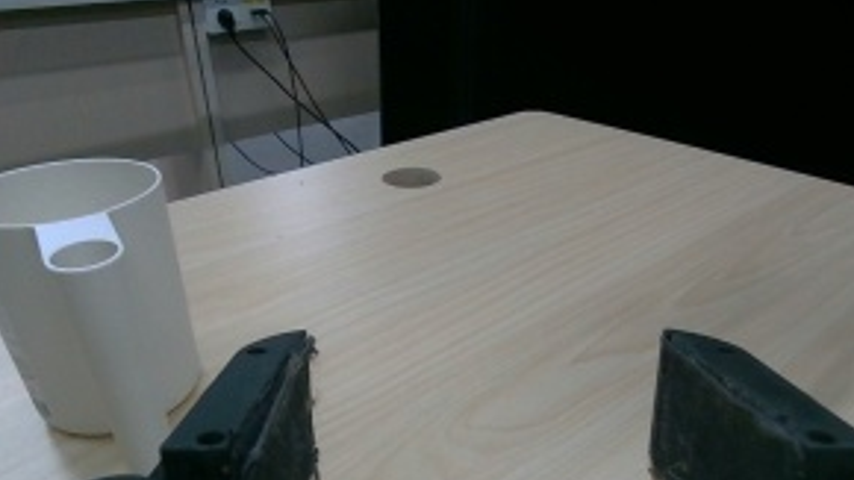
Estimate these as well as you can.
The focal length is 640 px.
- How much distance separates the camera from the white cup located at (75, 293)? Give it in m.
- 0.191 meters
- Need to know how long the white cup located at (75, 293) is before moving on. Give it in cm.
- 11.7 centimeters
